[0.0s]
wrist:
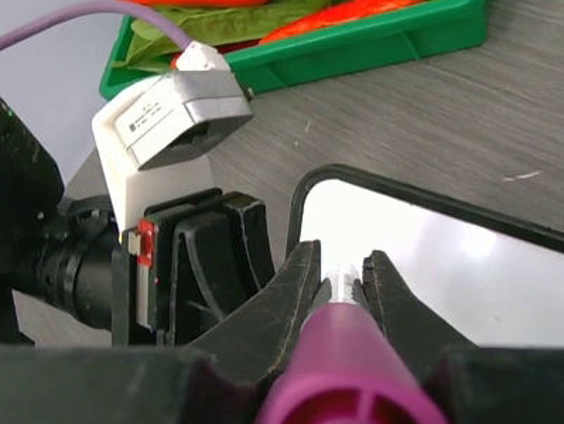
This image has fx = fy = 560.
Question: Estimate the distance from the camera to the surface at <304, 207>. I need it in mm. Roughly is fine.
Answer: 227 mm.

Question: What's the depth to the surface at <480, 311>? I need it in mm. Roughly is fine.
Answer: 189 mm.

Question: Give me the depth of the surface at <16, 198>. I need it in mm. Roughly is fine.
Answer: 263 mm.

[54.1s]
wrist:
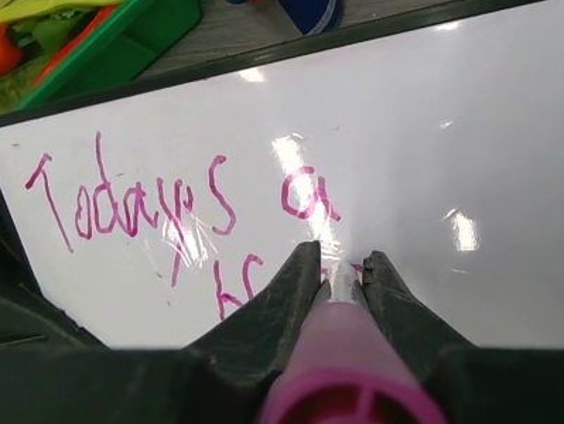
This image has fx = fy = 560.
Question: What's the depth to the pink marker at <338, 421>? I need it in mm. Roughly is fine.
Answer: 50 mm.

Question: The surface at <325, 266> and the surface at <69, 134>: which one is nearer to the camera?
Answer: The surface at <325, 266>.

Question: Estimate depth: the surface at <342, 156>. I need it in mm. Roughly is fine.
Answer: 185 mm.

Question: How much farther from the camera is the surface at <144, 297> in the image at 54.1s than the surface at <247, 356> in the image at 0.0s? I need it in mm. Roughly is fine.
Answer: 183 mm.

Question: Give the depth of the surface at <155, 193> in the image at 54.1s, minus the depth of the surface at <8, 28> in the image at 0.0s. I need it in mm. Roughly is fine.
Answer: -333 mm.

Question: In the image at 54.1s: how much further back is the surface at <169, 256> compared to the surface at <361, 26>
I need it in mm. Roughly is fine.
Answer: 75 mm.

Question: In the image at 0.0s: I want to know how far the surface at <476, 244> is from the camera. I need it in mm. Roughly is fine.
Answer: 184 mm.

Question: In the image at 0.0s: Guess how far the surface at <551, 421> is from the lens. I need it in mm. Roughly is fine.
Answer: 30 mm.

